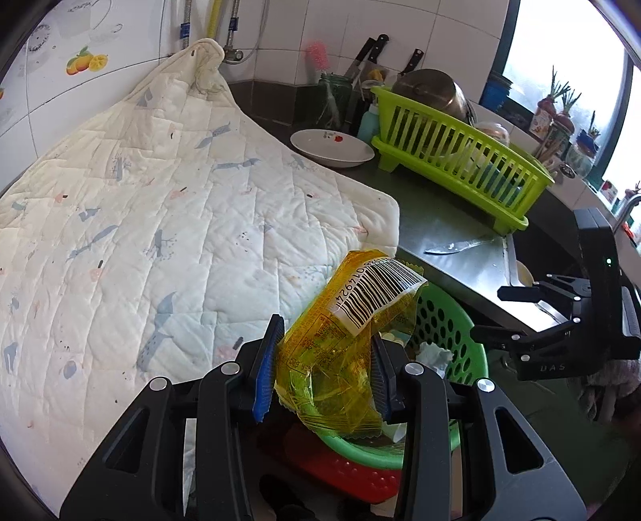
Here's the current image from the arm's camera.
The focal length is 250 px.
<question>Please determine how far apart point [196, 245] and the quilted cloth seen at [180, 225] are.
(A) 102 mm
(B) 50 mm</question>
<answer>(B)</answer>
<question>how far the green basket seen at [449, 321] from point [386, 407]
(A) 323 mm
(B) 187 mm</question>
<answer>(A)</answer>
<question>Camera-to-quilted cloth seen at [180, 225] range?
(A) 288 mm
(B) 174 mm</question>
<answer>(A)</answer>
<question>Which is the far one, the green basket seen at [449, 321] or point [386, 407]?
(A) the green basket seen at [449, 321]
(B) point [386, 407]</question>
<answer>(A)</answer>
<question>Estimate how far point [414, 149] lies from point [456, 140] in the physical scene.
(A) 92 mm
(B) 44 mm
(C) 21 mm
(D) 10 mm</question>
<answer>(A)</answer>
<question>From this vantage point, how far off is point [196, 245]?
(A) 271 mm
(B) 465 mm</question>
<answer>(A)</answer>
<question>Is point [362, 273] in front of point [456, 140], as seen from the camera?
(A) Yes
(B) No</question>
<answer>(A)</answer>
